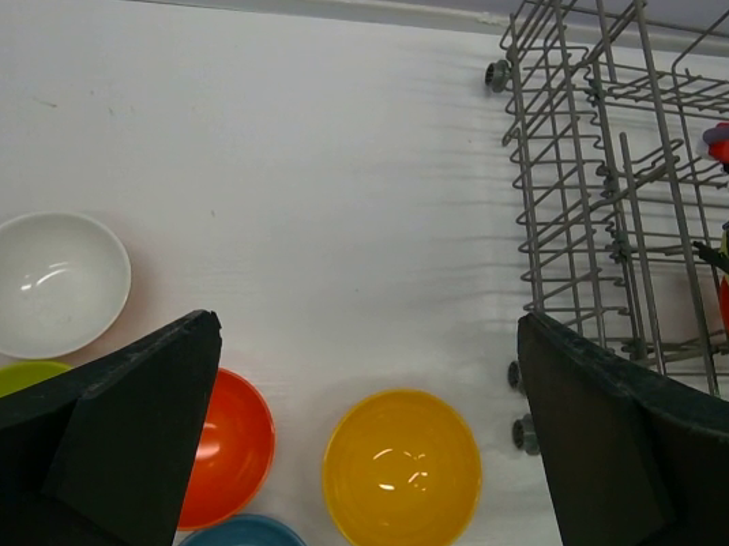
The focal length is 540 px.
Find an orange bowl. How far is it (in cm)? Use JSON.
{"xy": [237, 443], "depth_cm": 41.6}
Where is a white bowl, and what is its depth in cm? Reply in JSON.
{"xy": [42, 286], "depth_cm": 42.8}
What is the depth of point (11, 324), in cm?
40.5
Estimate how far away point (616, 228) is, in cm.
54.4
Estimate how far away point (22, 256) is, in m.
0.418
